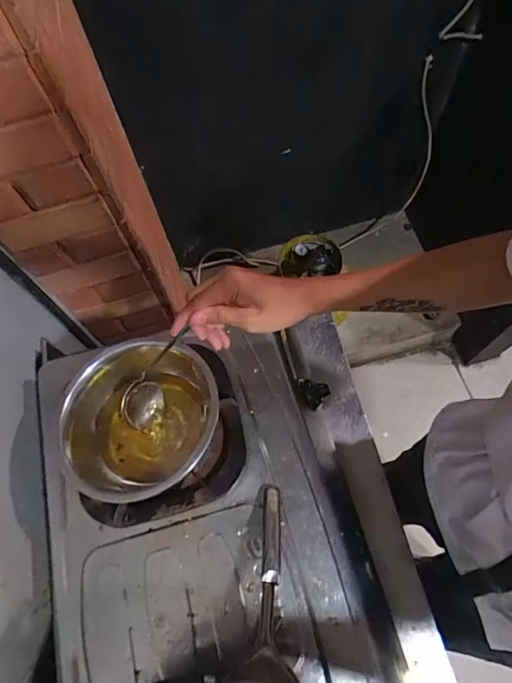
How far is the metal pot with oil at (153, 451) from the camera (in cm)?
52.5
